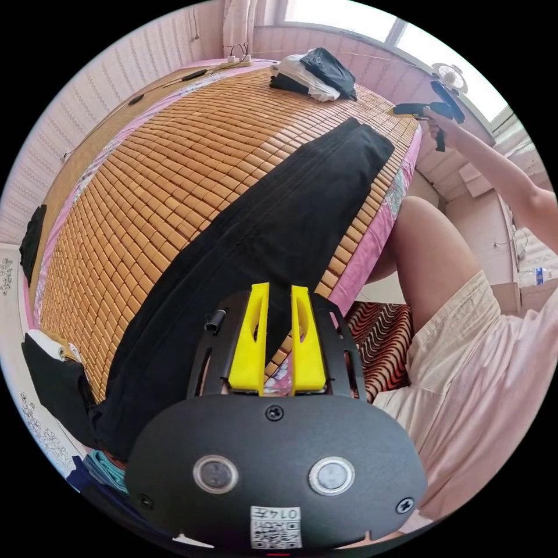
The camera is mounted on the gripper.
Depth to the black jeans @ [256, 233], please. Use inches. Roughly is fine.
10
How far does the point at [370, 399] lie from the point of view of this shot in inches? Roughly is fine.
10
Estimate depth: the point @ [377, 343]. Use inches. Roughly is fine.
13
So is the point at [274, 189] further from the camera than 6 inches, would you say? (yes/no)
Yes
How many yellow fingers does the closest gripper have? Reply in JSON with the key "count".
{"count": 2}
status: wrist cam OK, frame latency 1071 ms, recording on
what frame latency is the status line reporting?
The reported frame latency is 1071 ms.
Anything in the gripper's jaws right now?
No, the yellow fingers are open with nothing between them.
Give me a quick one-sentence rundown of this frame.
A fisheye view from a gripper with yellow fingers shows black trousers laid out on a bed with a bamboo-tile mat, more folded clothes around the edges, and a person at the right holding another device.
